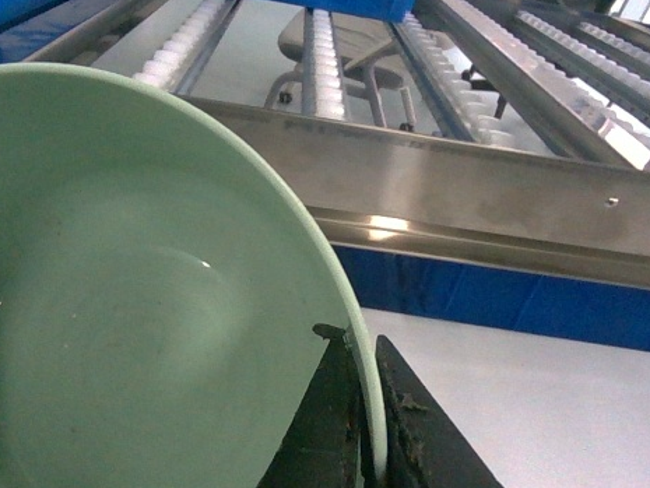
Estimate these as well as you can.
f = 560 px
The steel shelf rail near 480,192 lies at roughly 41.2 centimetres from the camera.
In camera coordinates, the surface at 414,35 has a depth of 80.6 centimetres.
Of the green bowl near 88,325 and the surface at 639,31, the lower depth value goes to the green bowl near 88,325.
